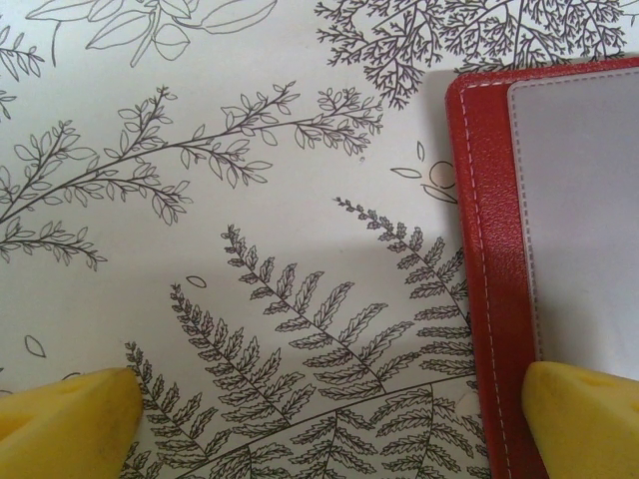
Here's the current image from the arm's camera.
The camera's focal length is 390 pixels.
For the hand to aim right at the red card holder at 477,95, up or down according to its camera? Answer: Up
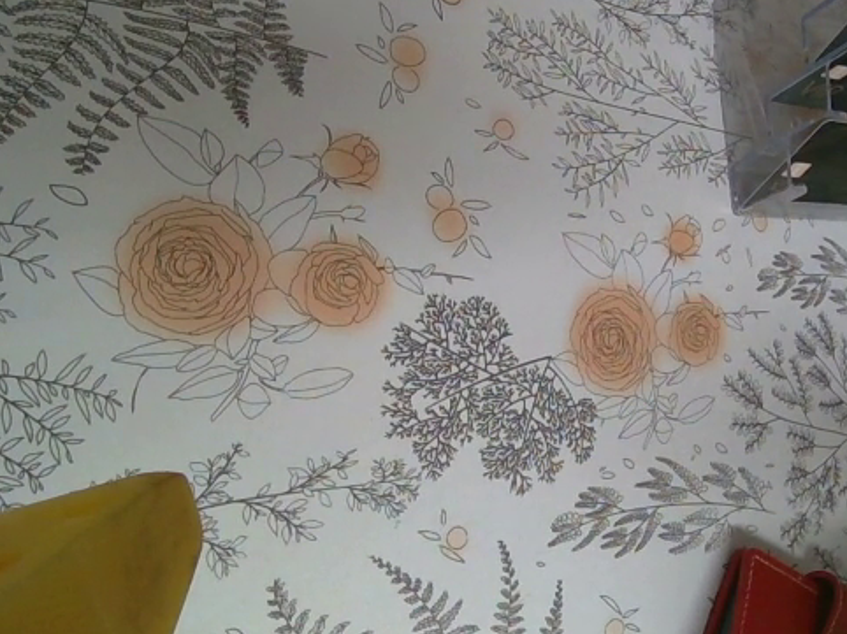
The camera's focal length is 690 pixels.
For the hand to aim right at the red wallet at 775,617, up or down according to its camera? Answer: Down
